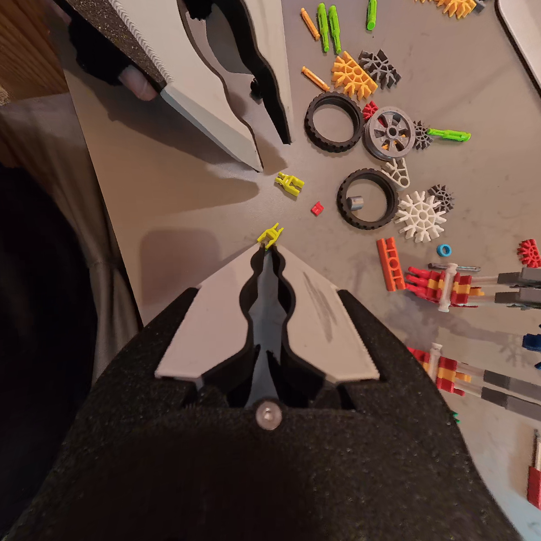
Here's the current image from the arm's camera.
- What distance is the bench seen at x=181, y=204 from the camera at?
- Approximately 15 centimeters.
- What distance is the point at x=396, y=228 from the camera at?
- Approximately 17 centimeters.
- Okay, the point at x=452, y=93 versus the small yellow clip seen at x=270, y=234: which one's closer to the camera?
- The small yellow clip seen at x=270, y=234.
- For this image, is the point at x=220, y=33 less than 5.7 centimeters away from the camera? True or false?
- False.
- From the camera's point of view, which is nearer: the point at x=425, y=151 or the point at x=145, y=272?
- The point at x=145, y=272.
